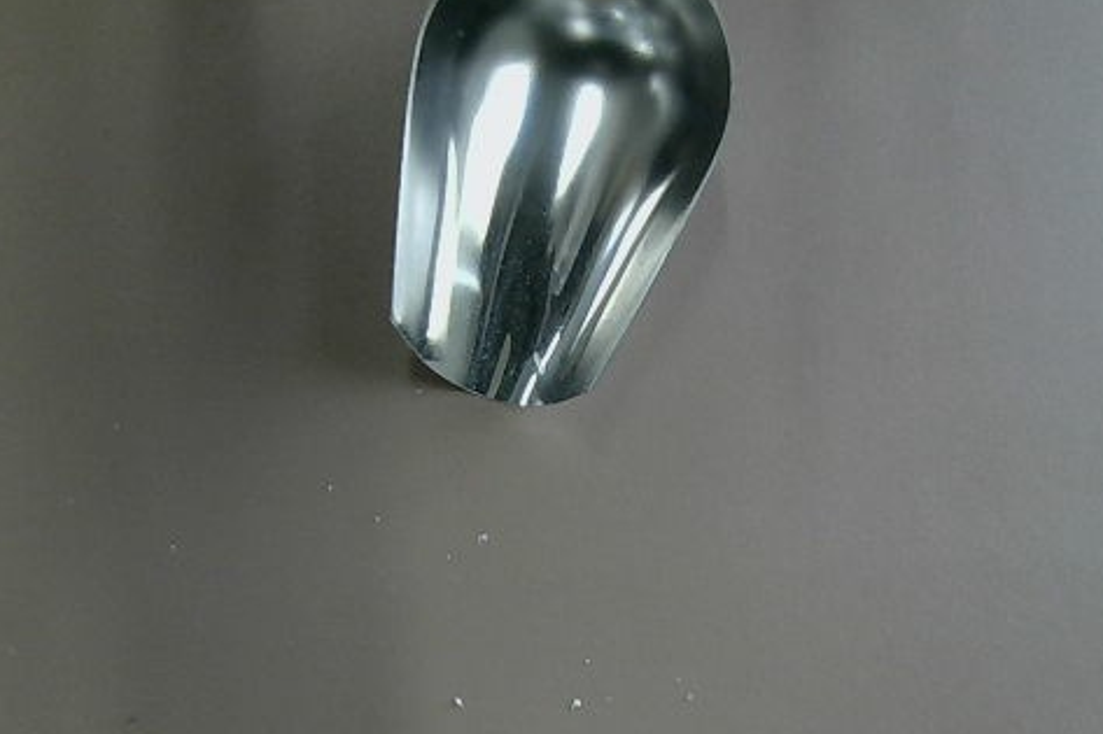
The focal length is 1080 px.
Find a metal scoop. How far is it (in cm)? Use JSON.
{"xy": [572, 64], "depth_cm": 33.8}
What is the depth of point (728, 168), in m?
0.366
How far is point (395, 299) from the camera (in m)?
0.333
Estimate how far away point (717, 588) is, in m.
0.365
